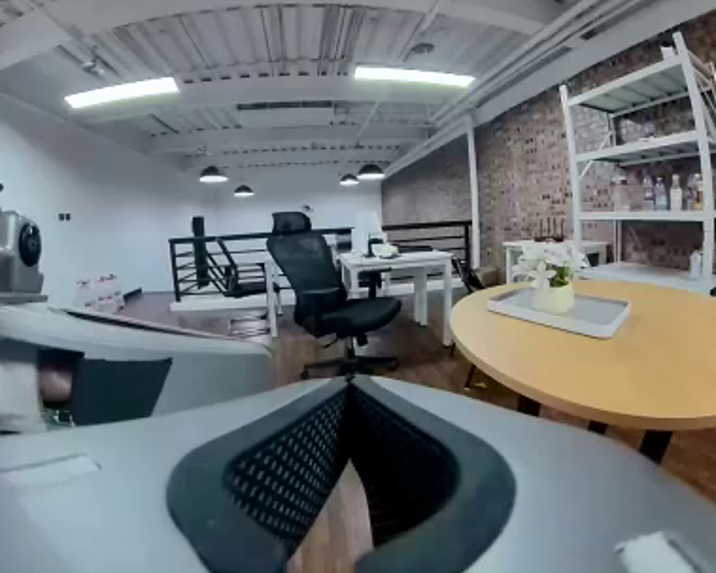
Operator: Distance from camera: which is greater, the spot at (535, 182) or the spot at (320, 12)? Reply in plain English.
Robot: The more distant is the spot at (535, 182).
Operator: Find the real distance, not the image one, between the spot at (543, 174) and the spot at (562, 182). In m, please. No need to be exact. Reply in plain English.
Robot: Roughly 0.3 m in a straight line.
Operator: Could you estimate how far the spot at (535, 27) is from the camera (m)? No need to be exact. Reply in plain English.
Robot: Roughly 1.6 m from the viewpoint.
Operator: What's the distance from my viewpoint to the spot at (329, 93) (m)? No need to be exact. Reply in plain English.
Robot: I'd estimate 3.1 m.
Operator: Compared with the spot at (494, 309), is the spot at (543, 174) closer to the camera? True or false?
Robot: false
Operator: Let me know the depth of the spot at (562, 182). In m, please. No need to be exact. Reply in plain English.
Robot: The spot at (562, 182) sits about 2.5 m away.
